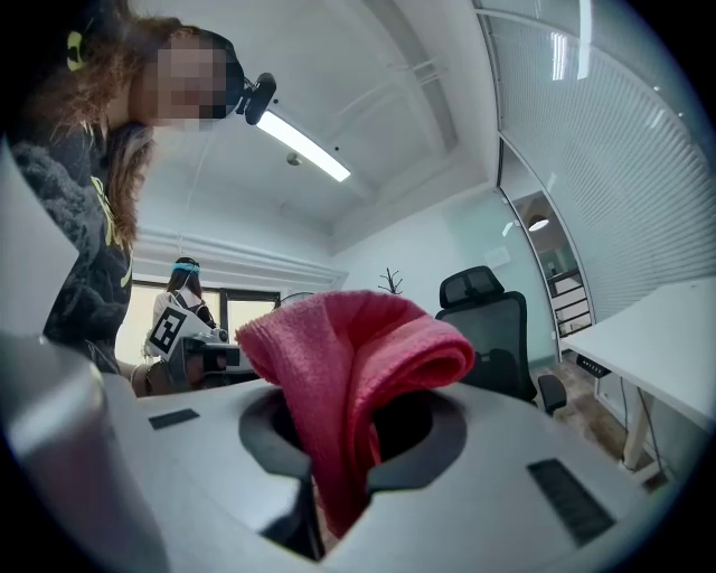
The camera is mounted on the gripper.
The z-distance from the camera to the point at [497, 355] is 0.702 metres.
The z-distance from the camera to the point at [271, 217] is 2.586 metres.
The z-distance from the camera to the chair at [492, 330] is 0.762 metres.
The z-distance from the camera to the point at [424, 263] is 2.325 metres.
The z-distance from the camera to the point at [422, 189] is 2.476 metres.
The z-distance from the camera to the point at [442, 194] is 2.256 metres.
